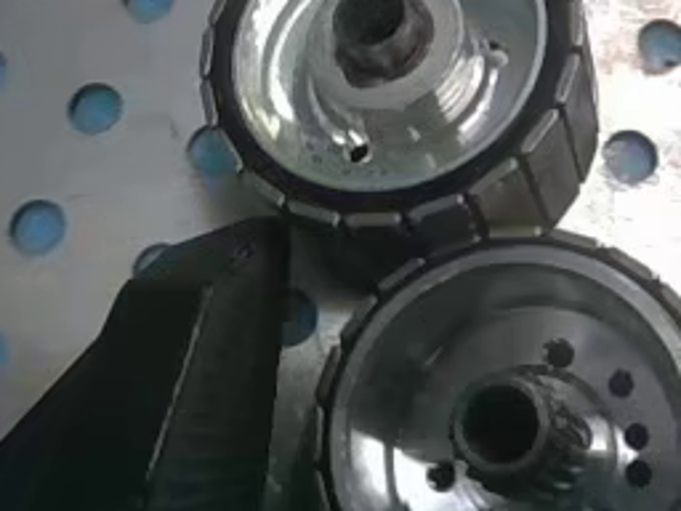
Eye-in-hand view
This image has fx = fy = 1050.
> In terms of distance from the camera, does the point at (536,472) exceed the point at (118,235)? (Y/N)
N
> What is the depth value of the point at (615,203)? No need to be exact. Spell it out.
Eleven centimetres
> What's the range from the camera to the point at (434,491)? No need to be exact. Spell it out.
Nine centimetres
> If I'm looking through this camera, how far away is the point at (426,1)? No need to be exact. Spell it out.
Ten centimetres
> Distance between the point at (434,491) and the point at (426,1) please
No need to be exact. Spell it out.
Four centimetres
> If I'm looking through this camera, how far away is the point at (264,379)? No need to be exact. Spell it out.
Ten centimetres
> In this picture, how far from the camera is the point at (621,302)? No need to be exact. Spell it out.
Nine centimetres
> Using depth, how far is the point at (621,302) from the point at (118,235)? No need to be exact. Spell it out.
Six centimetres
